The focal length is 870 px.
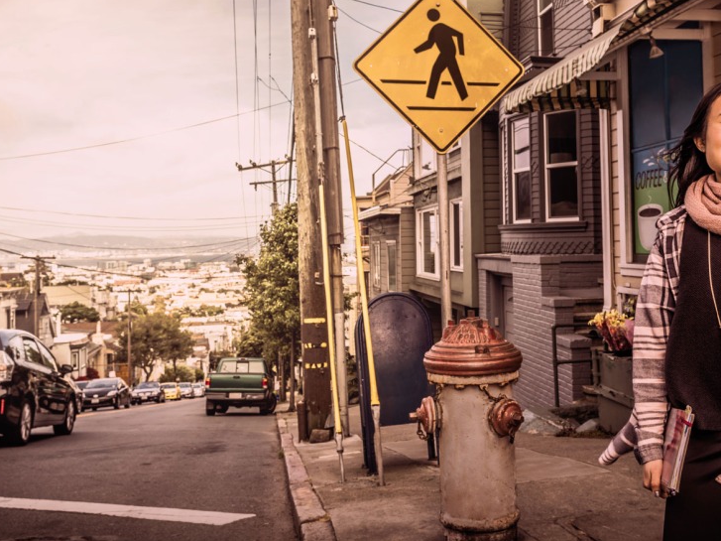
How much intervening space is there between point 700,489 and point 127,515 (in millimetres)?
5163

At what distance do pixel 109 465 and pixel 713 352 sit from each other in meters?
8.23

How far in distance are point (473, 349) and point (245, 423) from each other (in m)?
18.3

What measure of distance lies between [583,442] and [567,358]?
3950 mm

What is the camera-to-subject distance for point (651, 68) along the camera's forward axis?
965cm

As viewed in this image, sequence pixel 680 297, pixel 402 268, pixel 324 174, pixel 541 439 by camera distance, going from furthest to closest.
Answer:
1. pixel 402 268
2. pixel 324 174
3. pixel 541 439
4. pixel 680 297

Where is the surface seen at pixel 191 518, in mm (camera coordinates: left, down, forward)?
(1235, 1825, 6576)

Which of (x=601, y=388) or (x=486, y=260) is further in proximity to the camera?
(x=486, y=260)

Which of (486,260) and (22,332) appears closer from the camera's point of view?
(22,332)

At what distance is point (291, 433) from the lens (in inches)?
562

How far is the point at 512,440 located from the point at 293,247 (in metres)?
29.0

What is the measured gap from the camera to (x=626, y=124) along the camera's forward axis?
10076 mm

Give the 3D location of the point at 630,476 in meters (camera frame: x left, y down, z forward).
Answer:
(-1.86, 1.42, 5.94)

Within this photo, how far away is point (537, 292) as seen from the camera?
1400cm

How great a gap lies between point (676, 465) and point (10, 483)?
7255 mm

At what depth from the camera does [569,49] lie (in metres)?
16.2

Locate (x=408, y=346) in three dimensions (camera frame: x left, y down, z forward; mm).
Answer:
(-422, 669, 7653)

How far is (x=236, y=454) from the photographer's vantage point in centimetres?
1115

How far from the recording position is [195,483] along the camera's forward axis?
27.3ft

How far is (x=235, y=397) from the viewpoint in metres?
30.1

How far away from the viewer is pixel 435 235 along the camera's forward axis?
2579 centimetres

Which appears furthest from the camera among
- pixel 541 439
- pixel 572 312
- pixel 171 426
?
pixel 171 426

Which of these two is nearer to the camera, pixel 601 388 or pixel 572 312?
pixel 601 388
